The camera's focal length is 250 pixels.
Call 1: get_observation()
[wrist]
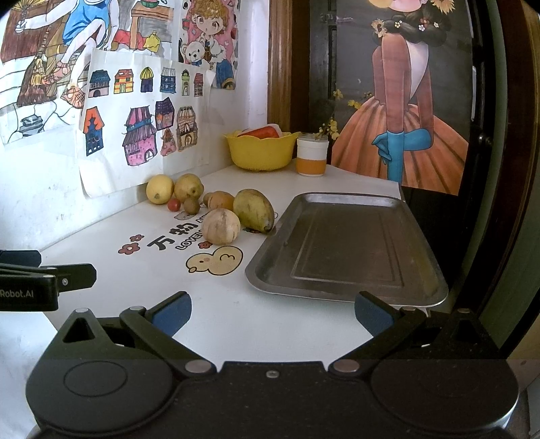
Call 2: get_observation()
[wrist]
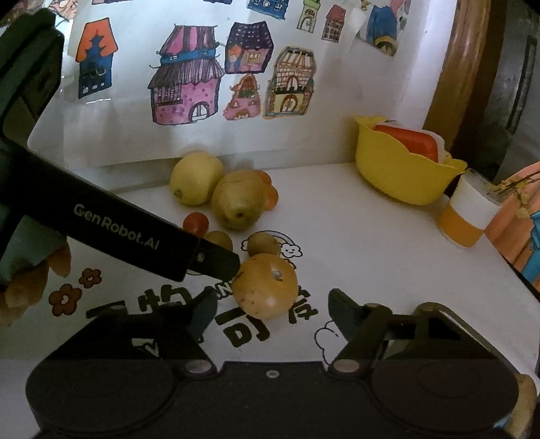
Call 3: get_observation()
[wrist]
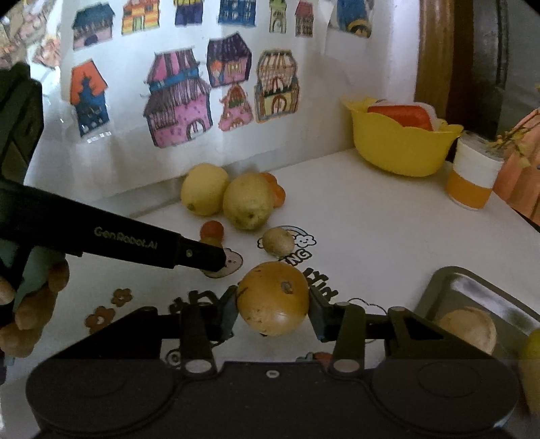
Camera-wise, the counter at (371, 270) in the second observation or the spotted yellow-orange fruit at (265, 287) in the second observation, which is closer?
the spotted yellow-orange fruit
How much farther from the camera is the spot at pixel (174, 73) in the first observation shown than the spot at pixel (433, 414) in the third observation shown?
40.3 centimeters
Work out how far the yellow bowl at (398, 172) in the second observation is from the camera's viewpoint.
about 32.6 centimeters
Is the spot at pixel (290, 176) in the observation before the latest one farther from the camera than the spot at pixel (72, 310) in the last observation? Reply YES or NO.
YES
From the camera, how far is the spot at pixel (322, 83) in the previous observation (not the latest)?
about 31.9 centimeters
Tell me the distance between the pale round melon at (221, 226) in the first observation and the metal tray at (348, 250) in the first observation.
about 16.2 centimeters
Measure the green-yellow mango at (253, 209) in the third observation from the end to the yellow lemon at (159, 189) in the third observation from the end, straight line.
about 20.6 centimeters
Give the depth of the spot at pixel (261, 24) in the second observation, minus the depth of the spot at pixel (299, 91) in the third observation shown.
-12.4 centimeters
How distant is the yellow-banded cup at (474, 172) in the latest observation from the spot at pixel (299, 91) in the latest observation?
about 28.9 centimeters
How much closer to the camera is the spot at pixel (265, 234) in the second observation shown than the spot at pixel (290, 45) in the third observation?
6.2 centimeters
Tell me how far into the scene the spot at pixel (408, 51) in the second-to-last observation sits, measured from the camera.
about 36.1 centimeters
